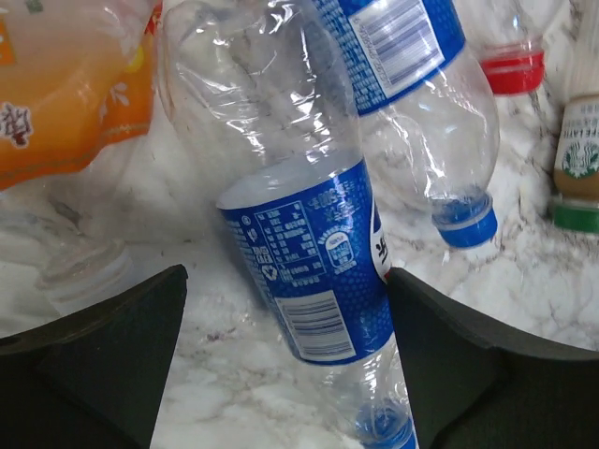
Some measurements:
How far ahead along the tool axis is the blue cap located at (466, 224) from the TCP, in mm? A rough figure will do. 41
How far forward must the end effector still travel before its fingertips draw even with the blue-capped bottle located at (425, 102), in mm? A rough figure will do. 50
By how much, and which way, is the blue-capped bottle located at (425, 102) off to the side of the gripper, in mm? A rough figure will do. right by 55
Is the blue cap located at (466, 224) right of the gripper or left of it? right
